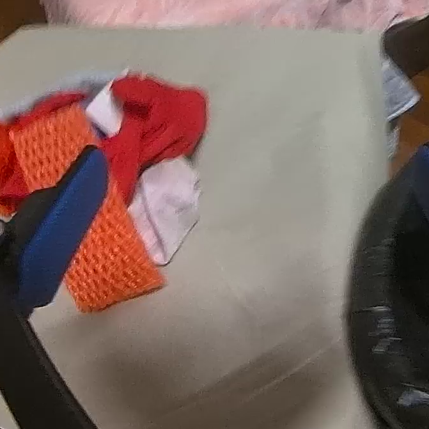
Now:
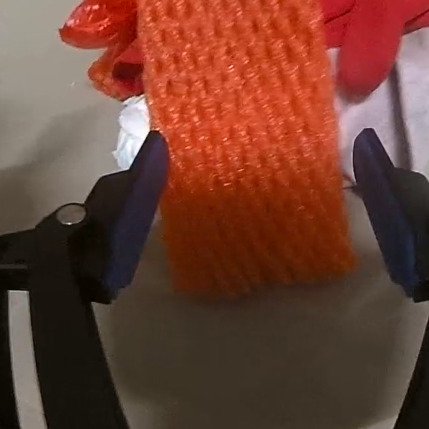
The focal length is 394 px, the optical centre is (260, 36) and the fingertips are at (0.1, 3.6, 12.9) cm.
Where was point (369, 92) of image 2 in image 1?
[125, 202]
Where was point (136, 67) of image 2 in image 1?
[11, 198]
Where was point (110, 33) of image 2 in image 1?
out of view
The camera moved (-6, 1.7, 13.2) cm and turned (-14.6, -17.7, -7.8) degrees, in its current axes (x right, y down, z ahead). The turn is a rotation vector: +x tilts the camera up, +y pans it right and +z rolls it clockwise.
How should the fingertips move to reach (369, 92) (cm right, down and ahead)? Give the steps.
In image 1: (125, 202)
Lens distortion: too large to triangulate
Estimated depth ≈ 13.6 cm
Right of the camera ≈ 3.9 cm
Down from the camera ≈ 2.0 cm
From the fingertips = (right, down, depth) - fingertips = (3.9, 2.0, 13.6) - (0.1, 3.6, 12.9) = (3.8, -1.6, 0.7) cm
Between the fingers? maybe
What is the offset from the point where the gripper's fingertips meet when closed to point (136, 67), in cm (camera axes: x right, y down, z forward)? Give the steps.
In image 1: (11, 198)
Lens distortion: too large to triangulate
Estimated depth ≈ 17.5 cm
Right of the camera ≈ -5.7 cm
Down from the camera ≈ 1.4 cm
From the fingertips = (right, down, depth) - fingertips = (-5.7, 1.4, 17.5) - (0.1, 3.6, 12.9) = (-5.8, -2.2, 4.6) cm
Between the fingers? no
